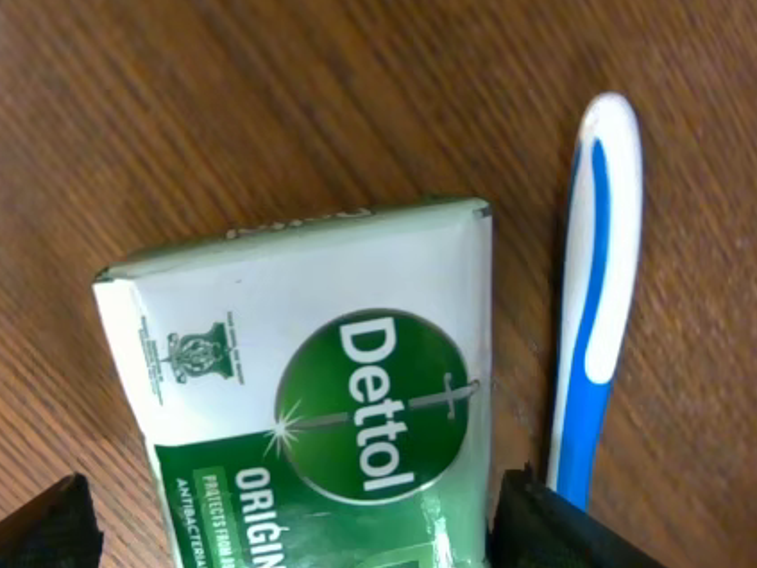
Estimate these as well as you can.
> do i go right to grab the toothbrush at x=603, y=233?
yes
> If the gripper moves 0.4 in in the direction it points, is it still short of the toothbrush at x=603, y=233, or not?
yes
